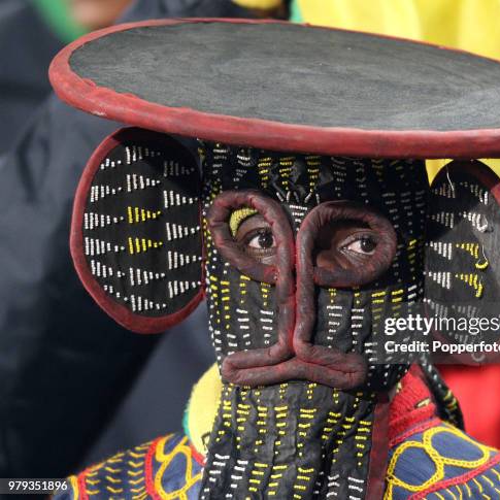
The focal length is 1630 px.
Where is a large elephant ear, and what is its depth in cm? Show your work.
Position in the image: (140, 229)
Opposite edges: (134, 128), (146, 332)
Size in pixels = √((146 − 134)² + (332 − 128)²) = 204 px
Real size ≈ 13.2 cm
Distance = focal length × real size ÷ size in pixels = 1630 × 13.2 ÷ 204 = 105.5 cm
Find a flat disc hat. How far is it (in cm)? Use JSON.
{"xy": [314, 89], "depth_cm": 100.0}
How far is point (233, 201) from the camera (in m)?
1.01
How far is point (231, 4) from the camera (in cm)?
141.5
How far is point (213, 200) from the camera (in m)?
1.04
